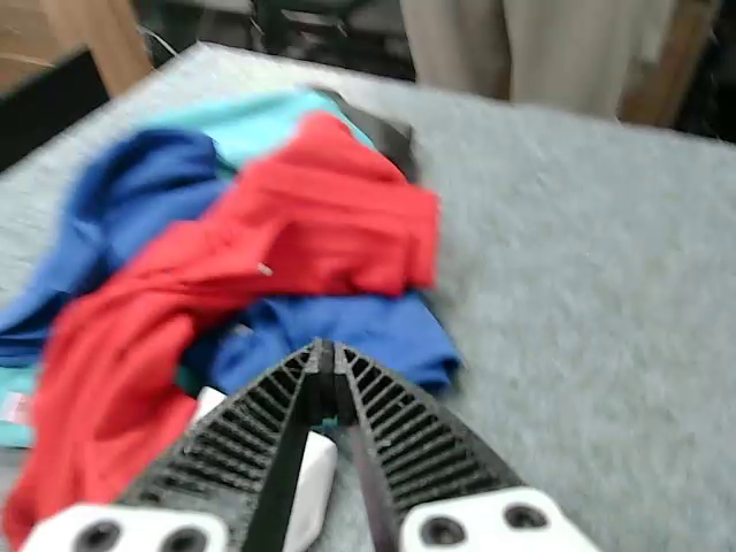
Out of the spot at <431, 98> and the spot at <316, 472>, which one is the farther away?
the spot at <431, 98>
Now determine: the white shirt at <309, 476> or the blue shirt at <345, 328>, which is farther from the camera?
the blue shirt
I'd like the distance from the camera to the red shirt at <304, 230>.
about 26.8 centimeters
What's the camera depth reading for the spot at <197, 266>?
about 25.2 centimeters
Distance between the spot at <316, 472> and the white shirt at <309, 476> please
about 0.4 centimeters
